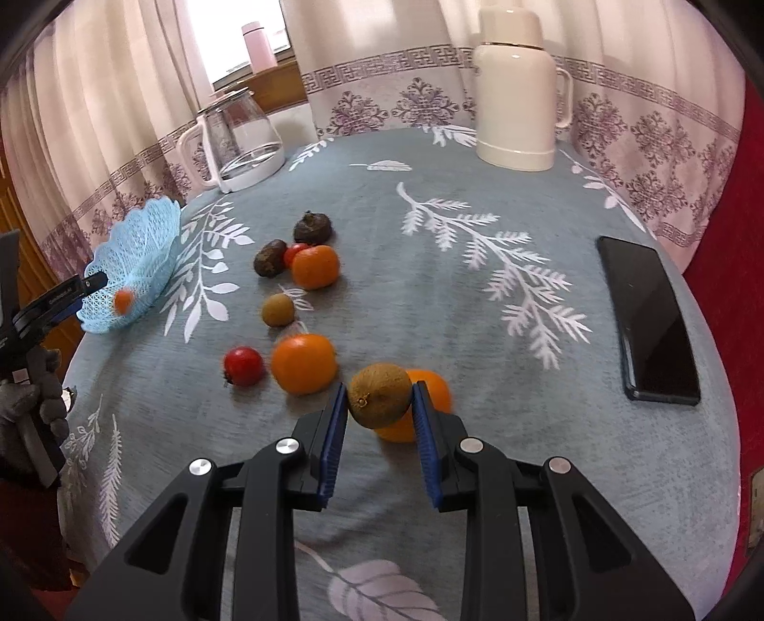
Before I do anything, I need to know how wide the small brown fruit near [380, 389] is.

2.5 cm

Now determine: the white flask or the oval orange fruit near [303, 363], which is farther from the camera?

the white flask

Tell me the distance from the camera to the small brown fruit near [380, 389].

11.2 cm

